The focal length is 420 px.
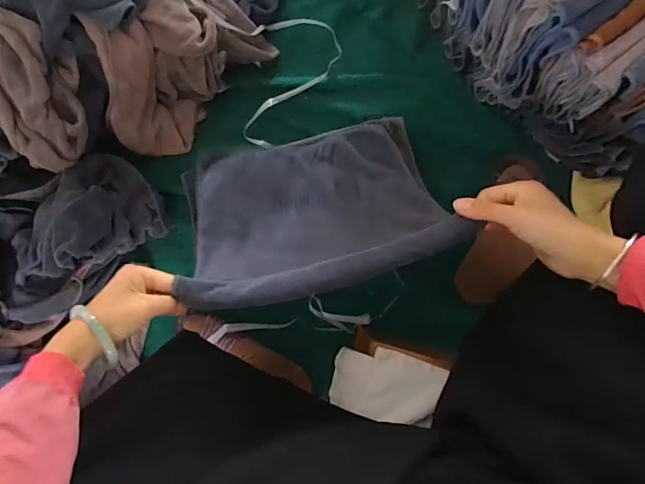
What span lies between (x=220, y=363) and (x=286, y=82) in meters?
0.45

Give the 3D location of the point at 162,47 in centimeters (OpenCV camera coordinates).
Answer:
(-23.5, -28.3, 56.2)

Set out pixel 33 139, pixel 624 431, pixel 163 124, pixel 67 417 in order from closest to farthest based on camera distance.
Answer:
pixel 67 417 < pixel 624 431 < pixel 33 139 < pixel 163 124

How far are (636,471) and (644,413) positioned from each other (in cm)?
4.4

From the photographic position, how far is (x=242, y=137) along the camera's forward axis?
663mm

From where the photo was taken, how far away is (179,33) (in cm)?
55.6

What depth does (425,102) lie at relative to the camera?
681 mm

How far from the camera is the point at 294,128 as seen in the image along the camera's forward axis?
67.7cm

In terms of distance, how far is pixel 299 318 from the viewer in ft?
2.16

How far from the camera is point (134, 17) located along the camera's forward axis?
0.53m

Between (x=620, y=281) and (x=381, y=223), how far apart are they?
261 mm

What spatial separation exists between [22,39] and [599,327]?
718mm

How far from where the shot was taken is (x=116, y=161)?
1.997 feet

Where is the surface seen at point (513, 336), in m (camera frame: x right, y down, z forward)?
(0.188, 0.093, 0.459)

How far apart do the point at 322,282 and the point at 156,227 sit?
0.34 m

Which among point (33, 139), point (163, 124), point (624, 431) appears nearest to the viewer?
point (624, 431)

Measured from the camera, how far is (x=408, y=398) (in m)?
0.52

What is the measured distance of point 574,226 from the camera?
0.40m

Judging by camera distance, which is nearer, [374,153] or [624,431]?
[624,431]

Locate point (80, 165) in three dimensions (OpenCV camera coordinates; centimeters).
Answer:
(-36.0, -11.3, 57.1)

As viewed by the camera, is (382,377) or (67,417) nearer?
(67,417)

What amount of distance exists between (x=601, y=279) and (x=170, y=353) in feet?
1.32

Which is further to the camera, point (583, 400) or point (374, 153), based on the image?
point (374, 153)
